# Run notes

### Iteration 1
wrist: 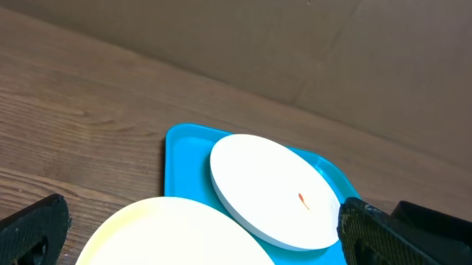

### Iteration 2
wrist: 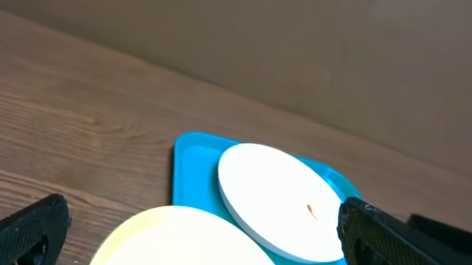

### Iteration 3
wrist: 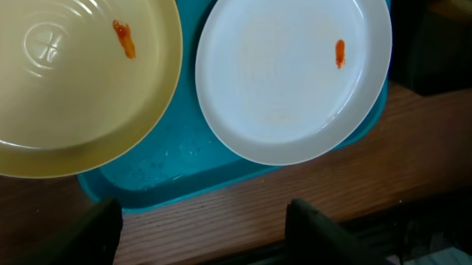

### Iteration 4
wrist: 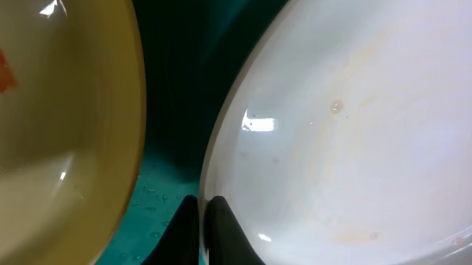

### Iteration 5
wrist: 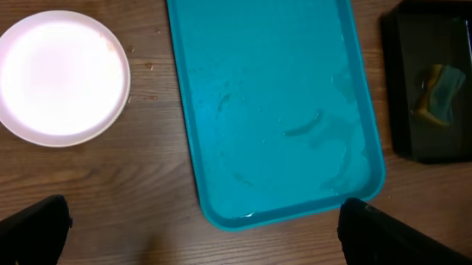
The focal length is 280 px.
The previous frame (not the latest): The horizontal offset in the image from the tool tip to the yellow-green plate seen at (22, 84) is 5.1 cm to the left.
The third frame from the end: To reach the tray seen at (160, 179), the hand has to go left.
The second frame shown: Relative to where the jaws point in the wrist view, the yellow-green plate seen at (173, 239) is 14.1 cm down.
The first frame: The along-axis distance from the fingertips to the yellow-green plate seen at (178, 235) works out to 10.6 cm.
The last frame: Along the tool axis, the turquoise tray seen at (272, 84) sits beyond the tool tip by 35.1 cm.
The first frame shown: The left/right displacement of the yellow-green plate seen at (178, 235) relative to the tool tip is 2.3 cm to the left.
